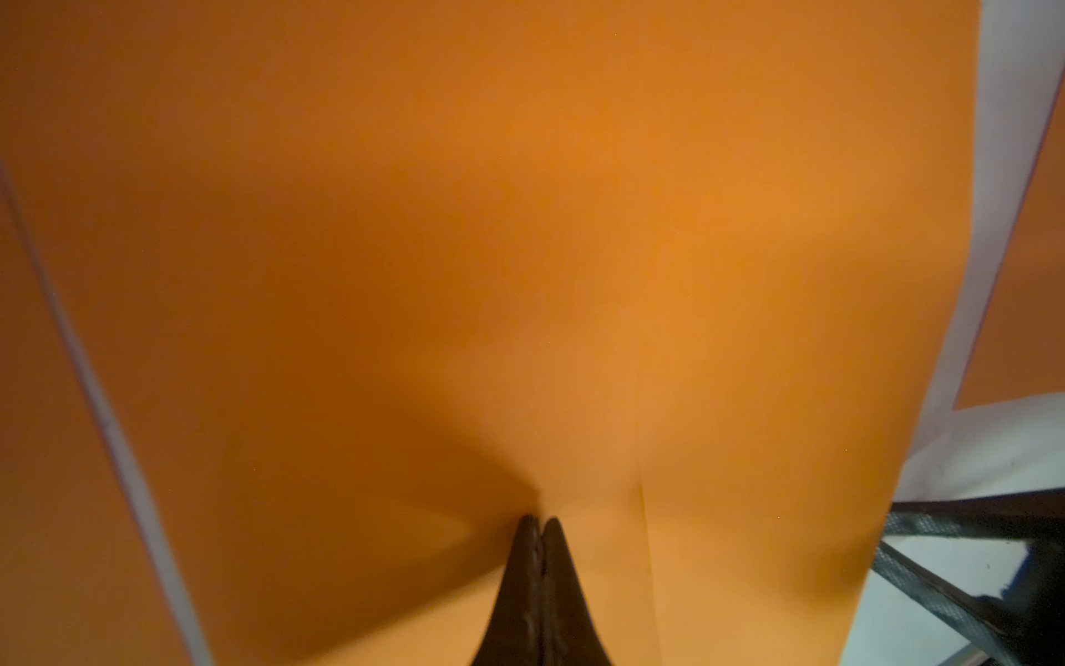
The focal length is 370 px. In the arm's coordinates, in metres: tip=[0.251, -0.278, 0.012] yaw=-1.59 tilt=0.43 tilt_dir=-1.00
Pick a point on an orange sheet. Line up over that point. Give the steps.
Orange sheet: at (471, 262)
Going straight down, the gripper lands at: (530, 530)
Error right in the image: about -0.014 m
Error up in the image: about 0.066 m
Image right, in the arm's axes = (cos(yaw), sin(yaw)) = (cos(-1.59), sin(-1.59)) = (-0.019, -1.000)
Image up, in the arm's axes = (-sin(yaw), cos(yaw)) = (1.000, -0.019)
Move = error right * image right + error up * image up = -0.014 * (-0.019, -1.000) + 0.066 * (1.000, -0.019) = (0.066, 0.013) m
New position = tip + move = (0.251, -0.278) + (0.066, 0.013) = (0.317, -0.265) m
Length of the move = sqrt(0.066^2 + 0.013^2) = 0.067 m
Lined up before the move (within 0.02 m)? 0.067 >= 0.02, so no
